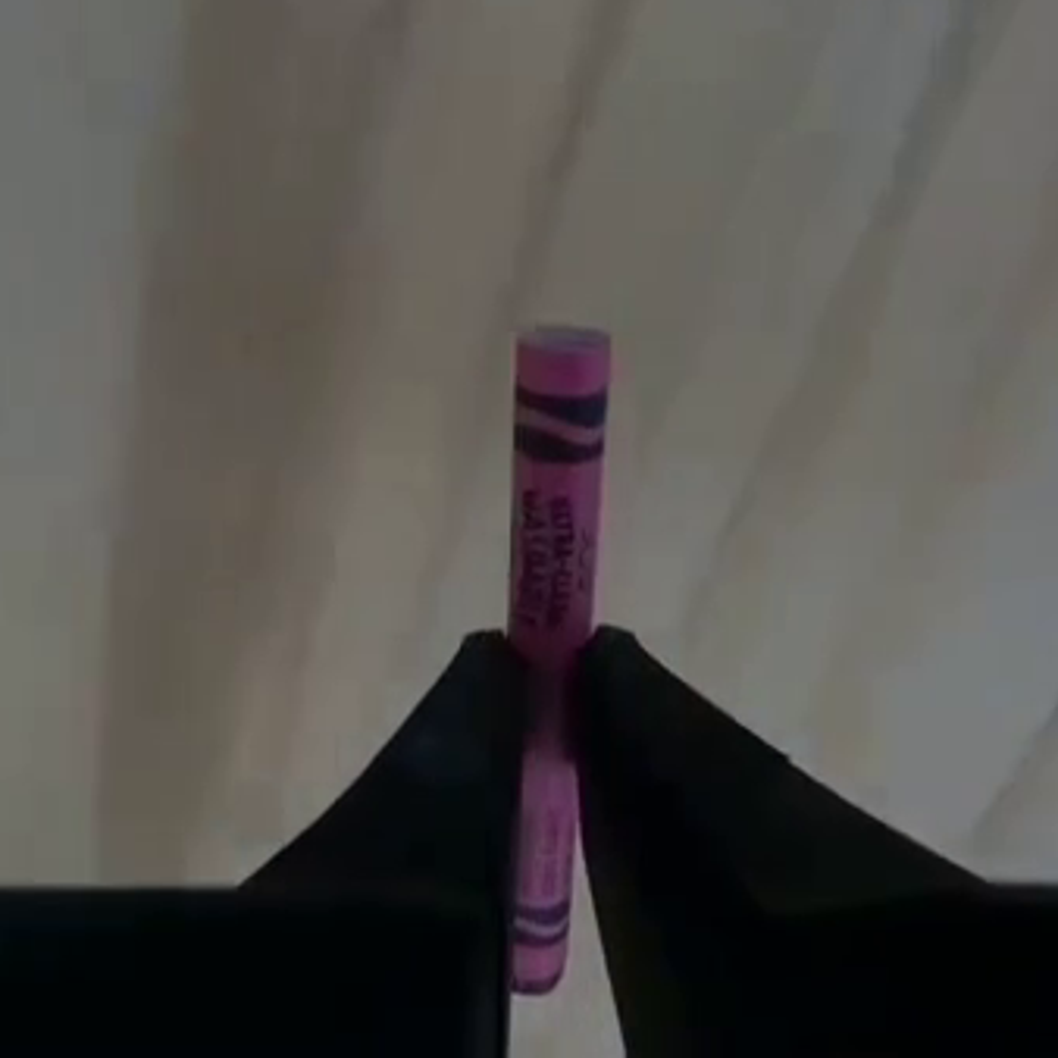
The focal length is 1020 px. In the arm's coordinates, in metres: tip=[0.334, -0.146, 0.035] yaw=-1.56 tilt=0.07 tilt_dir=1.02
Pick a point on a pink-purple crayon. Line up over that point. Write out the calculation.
Pink-purple crayon: pixel (555, 496)
Going straight down, the gripper lands at: (536, 539)
Offset right in the picture ≈ 0.000 m
Offset up in the picture ≈ 0.023 m
Picture right, in the arm's axes = (cos(yaw), sin(yaw)) = (cos(-1.56), sin(-1.56)) = (0.011, -1.000)
Picture up, in the arm's axes = (-sin(yaw), cos(yaw)) = (1.000, 0.011)
Move = offset right × picture right + offset up × picture up = 0.000 × (0.011, -1.000) + 0.023 × (1.000, 0.011) = (0.023, 0.000) m
New position = tip + move = (0.334, -0.146) + (0.023, 0.000) = (0.357, -0.146) m
Length of the move = √(0.023² + 0.000²) = 0.023 m
Lined up before the move (within 0.02 m)? 0.023 ≥ 0.02, so no
